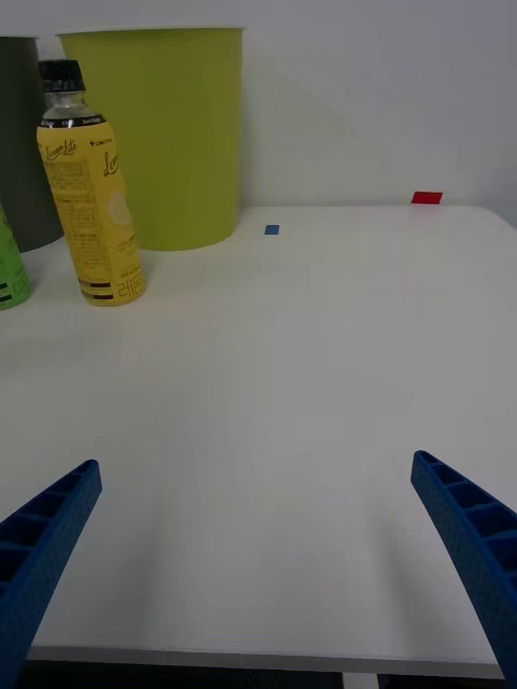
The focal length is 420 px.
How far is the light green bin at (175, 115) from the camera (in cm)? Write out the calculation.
Actual span ≈ 23.1 cm
Edge pixels: (151, 30), (151, 249)
Span in the image = 249 − 30 = 219 px
Depth = focal length × actual span / span in the image = 420 × 23.1 / 219 = 44.3 cm
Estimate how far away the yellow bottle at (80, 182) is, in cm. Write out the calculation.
Actual span ≈ 6.1 cm
Edge pixels: (51, 190), (120, 173)
Span in the image = √((120 − 51)² + (190 − 173)²) = 71 px
Depth = focal length × actual span / span in the image = 420 × 6.1 / 71 = 36.1 cm
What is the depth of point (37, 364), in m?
0.352
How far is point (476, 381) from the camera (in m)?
0.319
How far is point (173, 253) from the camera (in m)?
0.534
